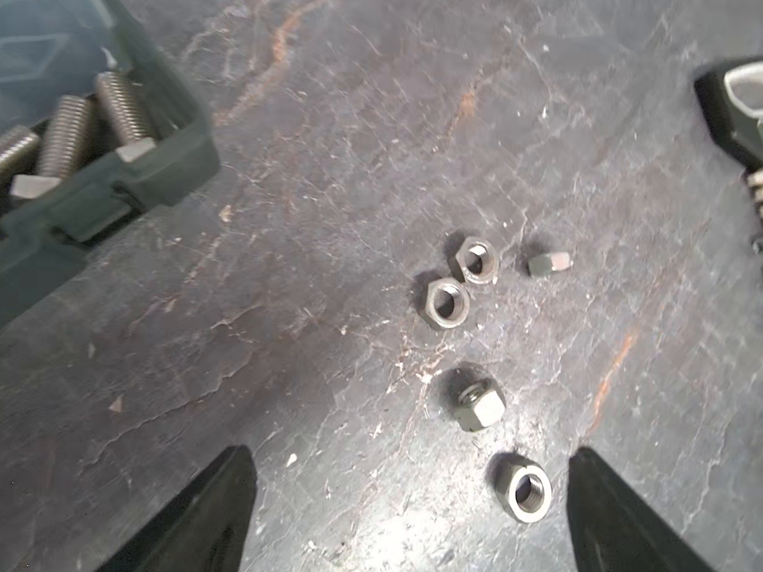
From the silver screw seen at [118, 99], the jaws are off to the right as seen in the photo.
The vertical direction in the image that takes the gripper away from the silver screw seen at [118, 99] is down.
